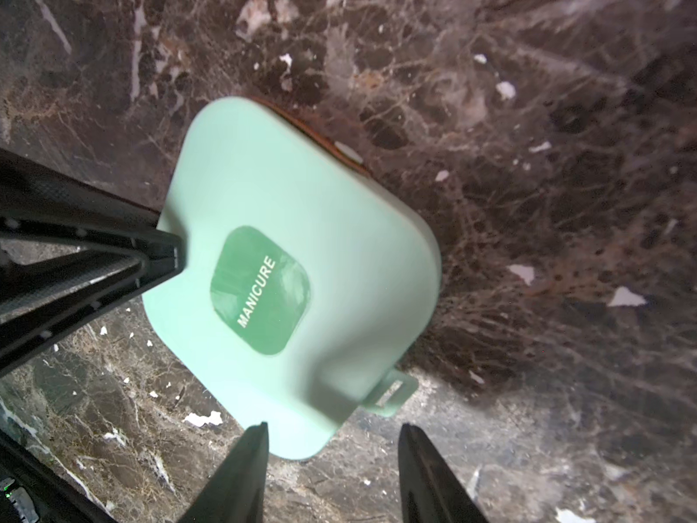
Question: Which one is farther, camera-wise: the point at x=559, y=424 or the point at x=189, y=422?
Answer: The point at x=189, y=422.

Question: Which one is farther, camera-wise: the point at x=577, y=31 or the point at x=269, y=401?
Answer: The point at x=269, y=401.

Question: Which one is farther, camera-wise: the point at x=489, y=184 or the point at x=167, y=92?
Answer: The point at x=167, y=92.

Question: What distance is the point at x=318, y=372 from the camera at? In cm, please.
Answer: 10.4cm.

